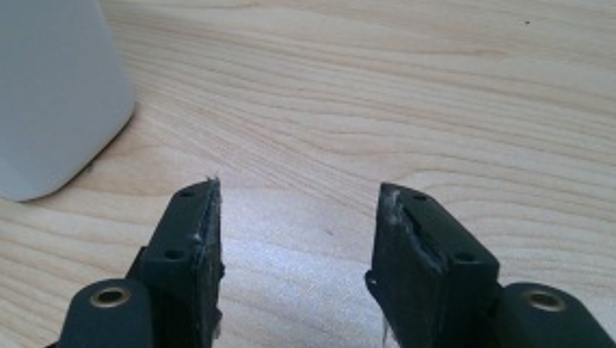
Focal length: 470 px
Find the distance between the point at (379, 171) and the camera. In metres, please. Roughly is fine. 0.17 m
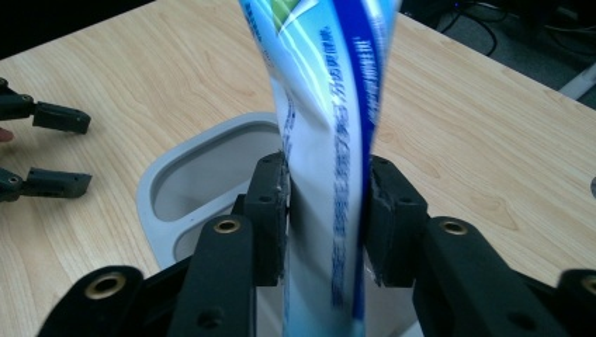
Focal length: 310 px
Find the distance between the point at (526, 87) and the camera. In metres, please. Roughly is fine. 0.31 m
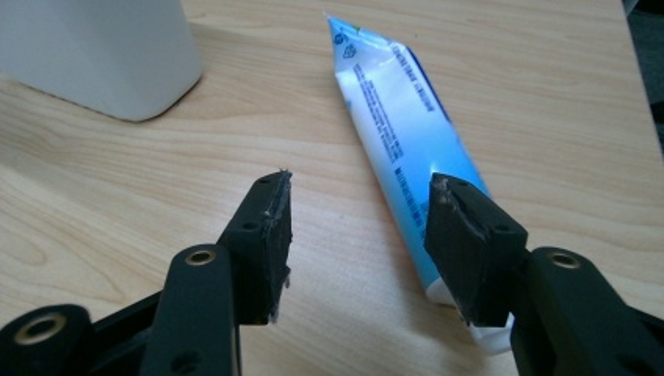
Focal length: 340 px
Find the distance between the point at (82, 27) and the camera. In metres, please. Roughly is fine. 0.16 m
